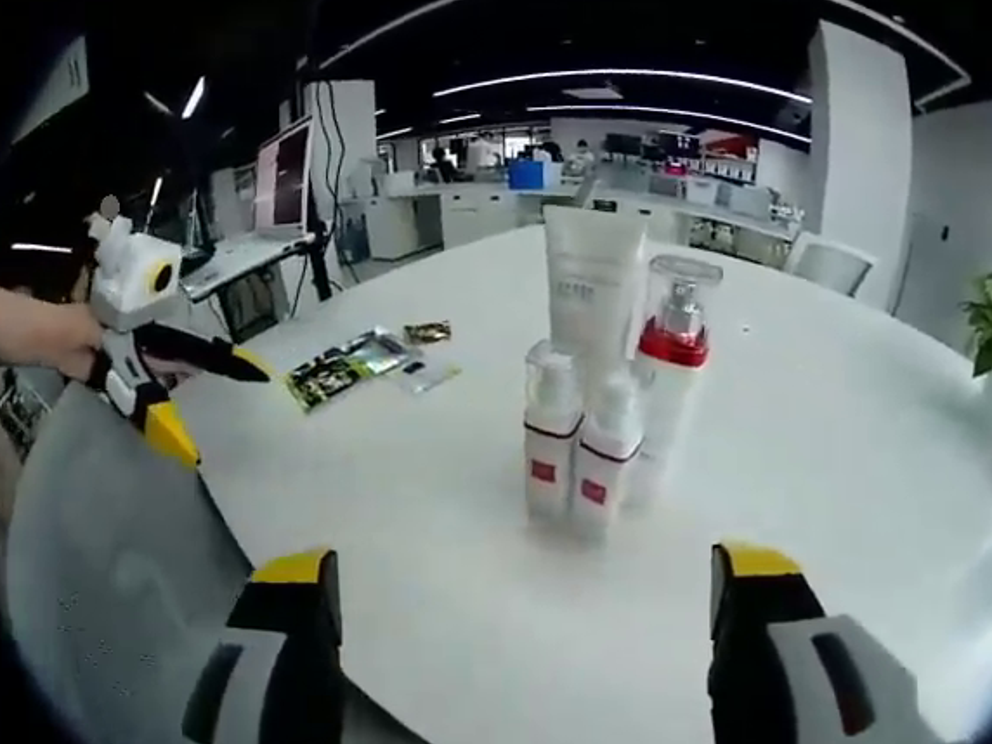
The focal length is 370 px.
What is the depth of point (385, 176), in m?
3.119
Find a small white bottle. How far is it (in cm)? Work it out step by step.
Location: (611, 432)
Opposite edges: (580, 441), (635, 456)
Size in the image = √((635 − 580)² + (456 − 441)²) = 57 px
Physical size ≈ 2.9 cm
Distance from the camera = focal length × physical size ÷ size in the image = 370 × 2.9 ÷ 57 = 18.8 cm
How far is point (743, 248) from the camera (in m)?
3.530
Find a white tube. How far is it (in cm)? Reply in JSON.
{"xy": [595, 250], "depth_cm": 18.5}
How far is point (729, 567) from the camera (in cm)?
8.6
